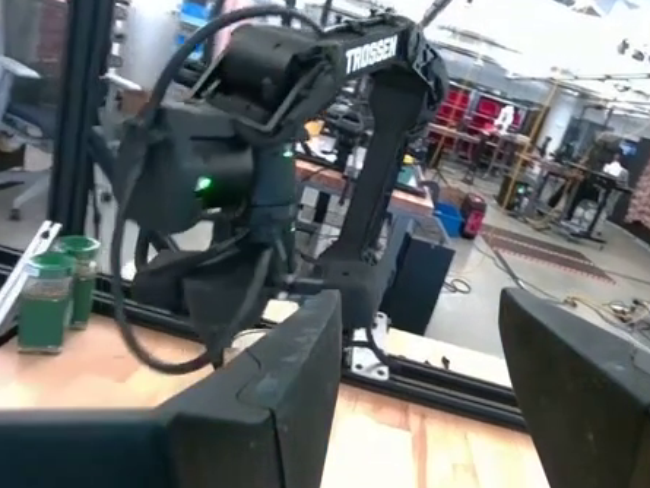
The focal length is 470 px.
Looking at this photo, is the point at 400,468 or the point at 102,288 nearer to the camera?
the point at 400,468

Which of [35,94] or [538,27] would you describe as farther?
[538,27]

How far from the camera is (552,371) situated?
0.252 ft

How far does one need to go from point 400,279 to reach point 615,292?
273.4cm

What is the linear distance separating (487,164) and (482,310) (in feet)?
8.48

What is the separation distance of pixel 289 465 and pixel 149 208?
10.07 inches

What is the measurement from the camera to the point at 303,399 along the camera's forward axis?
7.2 centimetres

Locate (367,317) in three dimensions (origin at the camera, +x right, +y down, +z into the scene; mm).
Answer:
(53, 90, 582)

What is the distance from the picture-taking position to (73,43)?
0.55m

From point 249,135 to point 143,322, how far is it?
420 mm

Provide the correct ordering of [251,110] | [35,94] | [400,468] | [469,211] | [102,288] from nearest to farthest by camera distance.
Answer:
1. [251,110]
2. [400,468]
3. [102,288]
4. [35,94]
5. [469,211]

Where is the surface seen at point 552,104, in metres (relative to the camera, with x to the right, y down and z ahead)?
(2.470, -1.513, 4.865)

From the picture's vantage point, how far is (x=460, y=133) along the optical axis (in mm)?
5015

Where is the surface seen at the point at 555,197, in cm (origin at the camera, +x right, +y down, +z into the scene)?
(262.0, -52.2, 512.1)

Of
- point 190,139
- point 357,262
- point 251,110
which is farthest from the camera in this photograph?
point 357,262

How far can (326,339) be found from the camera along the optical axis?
0.09 metres

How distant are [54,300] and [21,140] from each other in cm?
287.7

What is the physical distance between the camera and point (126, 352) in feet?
1.94

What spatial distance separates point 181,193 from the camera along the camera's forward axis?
0.28 metres

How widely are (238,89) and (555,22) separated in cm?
529.1

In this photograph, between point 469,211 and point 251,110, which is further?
point 469,211

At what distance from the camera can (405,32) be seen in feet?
1.48

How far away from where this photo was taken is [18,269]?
22.77 inches
